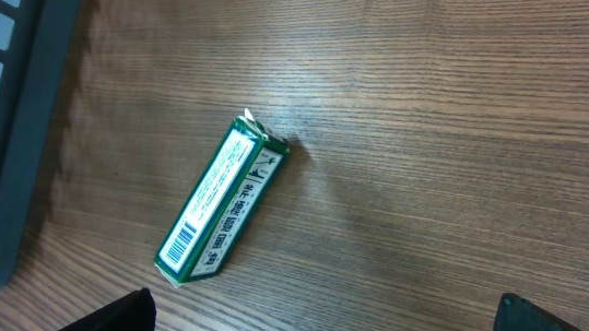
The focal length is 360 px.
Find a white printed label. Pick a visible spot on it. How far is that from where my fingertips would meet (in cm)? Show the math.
Where the fingertips would meet: at (323, 309), depth ≈ 9.5 cm
White printed label: at (266, 164), depth ≈ 20.4 cm
Ahead = object depth - fingertip depth = 20.4 - 9.5 = 10.9 cm
Right of the fingertips ≈ -3.3 cm
Down from the fingertips ≈ -4.3 cm
Distance = √(ahead² + right² + down²) = √(10.9² + (-3.3)² + (-4.3)²) = 12.2 cm
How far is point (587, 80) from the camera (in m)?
0.16
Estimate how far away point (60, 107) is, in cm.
31.8
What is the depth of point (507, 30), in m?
0.18
